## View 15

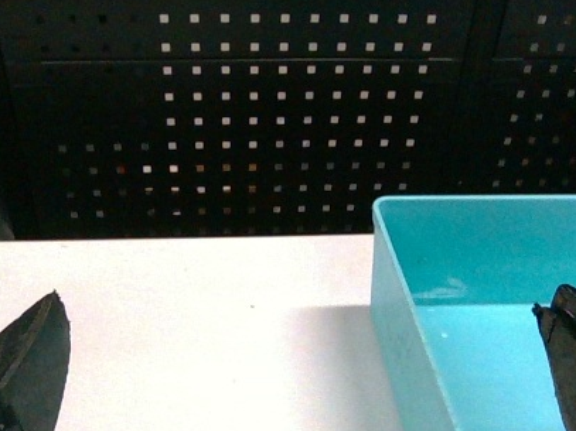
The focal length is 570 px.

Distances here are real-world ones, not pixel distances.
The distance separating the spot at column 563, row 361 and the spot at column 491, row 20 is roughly 73.0 cm.
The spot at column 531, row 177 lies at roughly 88.8 cm from the camera.
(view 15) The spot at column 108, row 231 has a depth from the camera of 83.4 cm.
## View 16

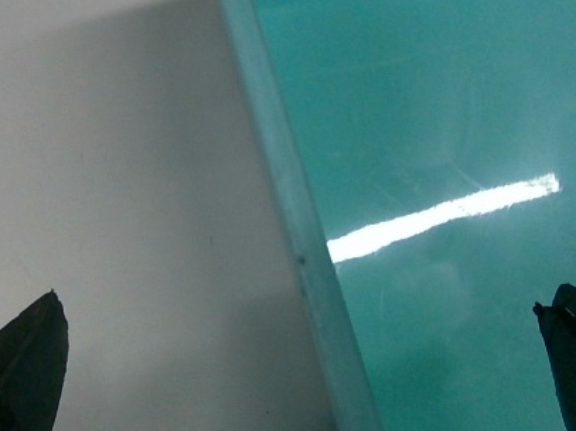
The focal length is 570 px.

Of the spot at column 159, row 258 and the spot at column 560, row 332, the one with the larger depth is the spot at column 159, row 258.
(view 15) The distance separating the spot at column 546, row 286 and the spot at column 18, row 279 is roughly 43.1 cm.
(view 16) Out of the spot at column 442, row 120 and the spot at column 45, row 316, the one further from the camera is the spot at column 442, row 120.
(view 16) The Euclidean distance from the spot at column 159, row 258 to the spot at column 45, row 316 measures 7.9 cm.
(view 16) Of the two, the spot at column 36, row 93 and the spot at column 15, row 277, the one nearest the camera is the spot at column 15, row 277.
